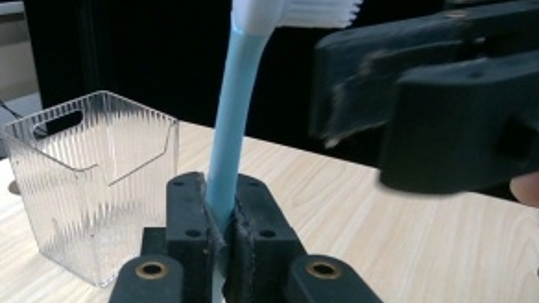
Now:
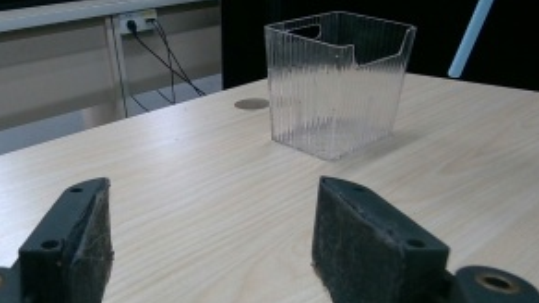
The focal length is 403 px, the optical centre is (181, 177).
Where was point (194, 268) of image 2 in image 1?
out of view
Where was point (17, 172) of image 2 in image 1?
out of view
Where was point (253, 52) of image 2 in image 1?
[69, 70]
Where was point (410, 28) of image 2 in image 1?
[172, 122]
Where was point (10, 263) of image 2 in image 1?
out of view
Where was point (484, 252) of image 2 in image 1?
out of view
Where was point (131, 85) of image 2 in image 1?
out of view
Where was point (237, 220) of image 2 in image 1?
out of view
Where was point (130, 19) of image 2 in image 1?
out of view
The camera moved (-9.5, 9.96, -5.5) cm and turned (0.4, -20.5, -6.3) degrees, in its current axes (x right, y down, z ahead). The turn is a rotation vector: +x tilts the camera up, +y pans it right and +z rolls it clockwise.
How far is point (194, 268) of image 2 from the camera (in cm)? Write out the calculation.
Same point in image 1: out of view, so can't triangulate
Depth: about 25.7 cm
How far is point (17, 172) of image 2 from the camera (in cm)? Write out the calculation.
Same point in image 1: out of view, so can't triangulate
Depth: about 41.0 cm
